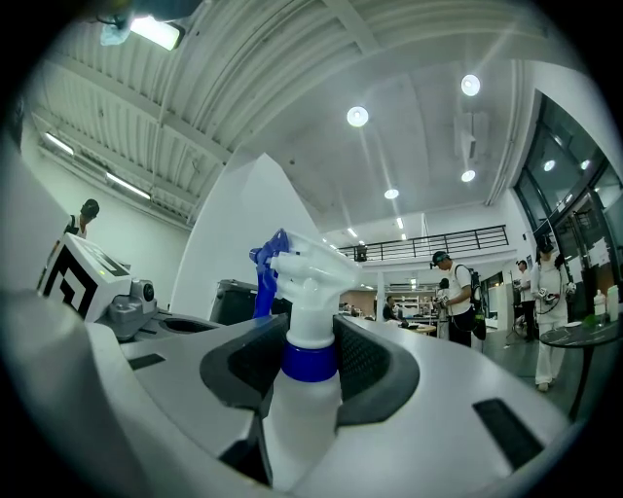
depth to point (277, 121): 101 cm
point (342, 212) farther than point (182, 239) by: 363 cm
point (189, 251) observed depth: 85 cm
